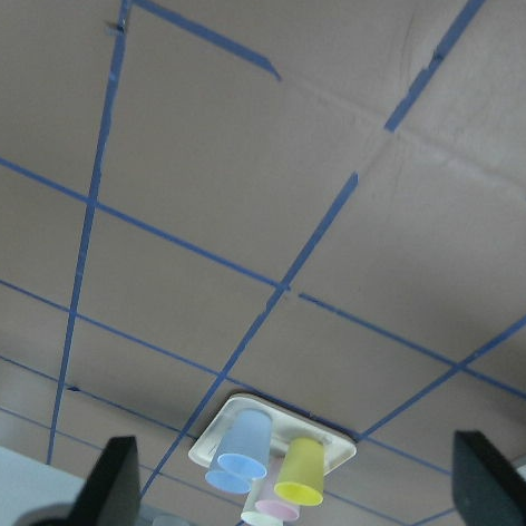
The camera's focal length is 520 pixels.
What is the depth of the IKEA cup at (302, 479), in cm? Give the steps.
Real size ≈ 10.0 cm
Opposite edges: (295, 503), (316, 440)
Size in the image = √((316 − 295)² + (503 − 440)²) = 66 px
Depth = focal length × real size ÷ size in the image = 520 × 10.0 ÷ 66 = 78.8 cm
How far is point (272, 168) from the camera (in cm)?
48.9
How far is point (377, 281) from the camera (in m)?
0.56
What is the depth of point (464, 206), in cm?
46.7
